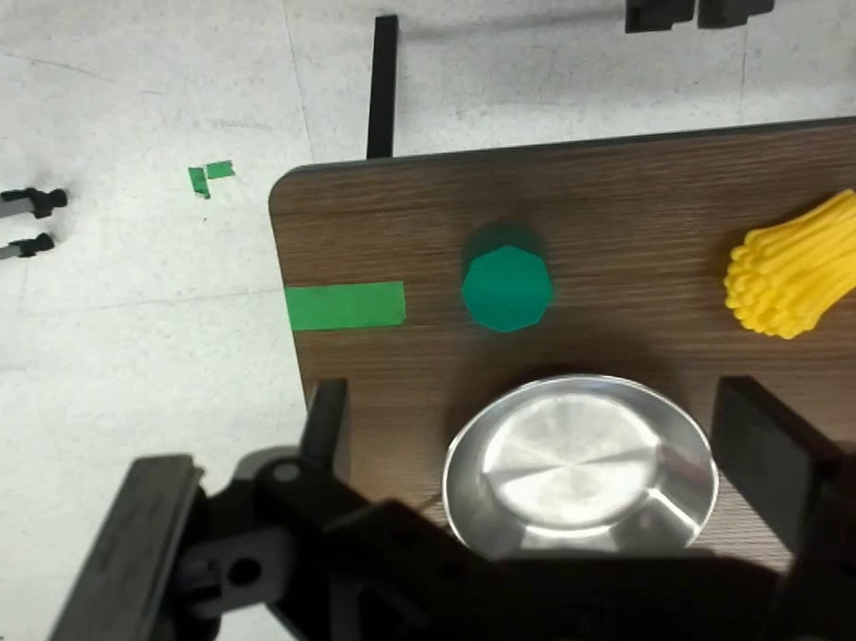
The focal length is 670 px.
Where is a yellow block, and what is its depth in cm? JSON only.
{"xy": [808, 266], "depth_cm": 28.2}
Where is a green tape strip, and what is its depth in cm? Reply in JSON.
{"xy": [346, 306], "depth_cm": 34.4}
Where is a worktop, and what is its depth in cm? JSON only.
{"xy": [635, 240], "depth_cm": 31.5}
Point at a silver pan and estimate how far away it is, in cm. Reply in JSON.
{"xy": [579, 460], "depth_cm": 35.8}
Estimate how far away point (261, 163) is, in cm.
102.2
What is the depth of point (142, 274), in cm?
113.0
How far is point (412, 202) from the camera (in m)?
0.318
